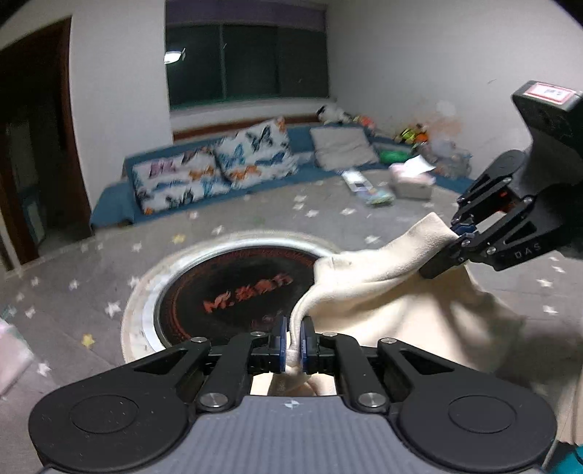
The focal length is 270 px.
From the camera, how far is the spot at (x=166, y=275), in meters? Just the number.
0.362
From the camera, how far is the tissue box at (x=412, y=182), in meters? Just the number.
0.556
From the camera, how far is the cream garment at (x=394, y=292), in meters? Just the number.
0.189
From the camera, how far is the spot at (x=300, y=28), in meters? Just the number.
2.439
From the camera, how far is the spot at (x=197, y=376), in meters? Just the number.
0.077
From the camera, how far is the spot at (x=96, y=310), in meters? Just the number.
0.289
